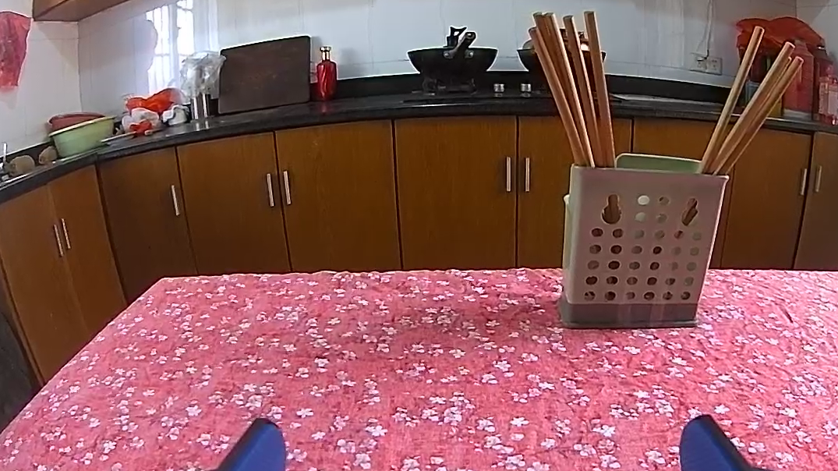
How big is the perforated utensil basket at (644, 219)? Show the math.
Actual size: about 15.8 cm
Edge pixels: (638, 327), (648, 156)
Size in pixels = sqrt((648 - 638)^2 + (327 - 156)^2) = 171 px
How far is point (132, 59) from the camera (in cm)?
165.5
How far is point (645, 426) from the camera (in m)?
0.302
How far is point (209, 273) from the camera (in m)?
1.544
